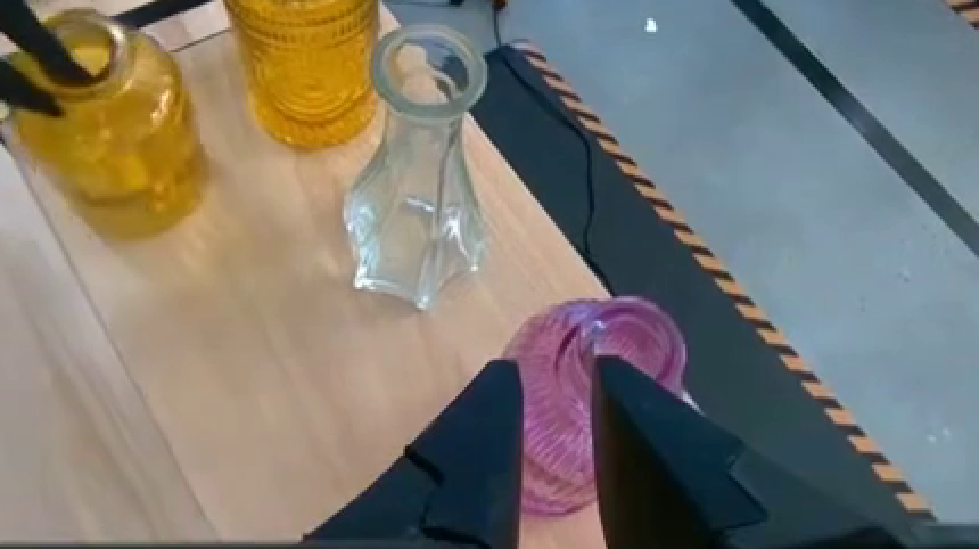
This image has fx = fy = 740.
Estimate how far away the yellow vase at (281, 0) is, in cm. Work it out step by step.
True span ≈ 5.9 cm
Opposite edges: (224, 0), (376, 0)
Span in the image = 376 - 224 = 152 px
Depth = focal length · true span / span in the image = 740 · 5.9 / 152 = 28.7 cm
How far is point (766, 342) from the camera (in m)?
1.445
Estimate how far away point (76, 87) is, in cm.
24.6
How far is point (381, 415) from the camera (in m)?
0.308
